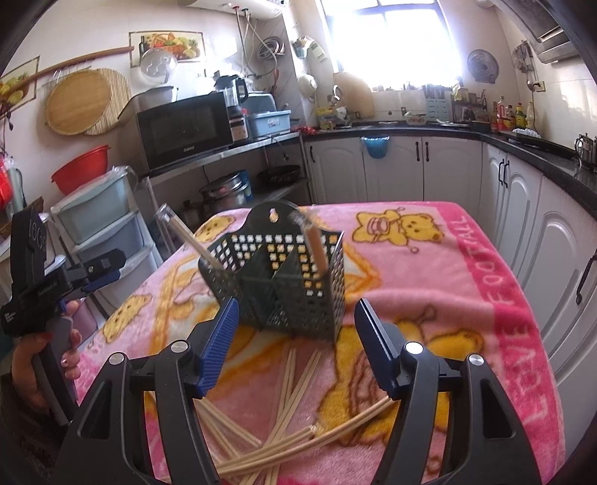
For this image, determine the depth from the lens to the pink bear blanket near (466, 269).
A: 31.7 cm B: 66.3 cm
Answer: A
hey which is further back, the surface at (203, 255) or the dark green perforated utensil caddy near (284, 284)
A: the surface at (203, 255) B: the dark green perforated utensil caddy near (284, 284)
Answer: A
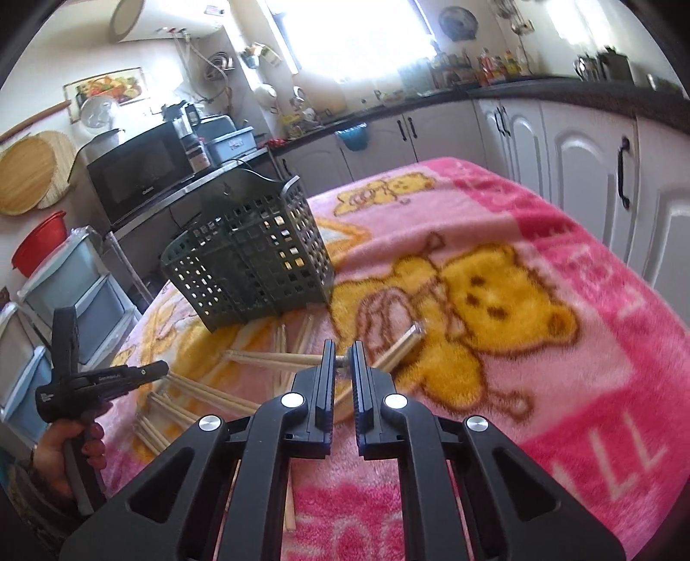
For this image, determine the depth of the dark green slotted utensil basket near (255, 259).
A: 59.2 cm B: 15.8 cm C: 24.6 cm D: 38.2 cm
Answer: C
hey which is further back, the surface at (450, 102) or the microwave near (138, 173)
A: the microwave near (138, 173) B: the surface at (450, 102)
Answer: B
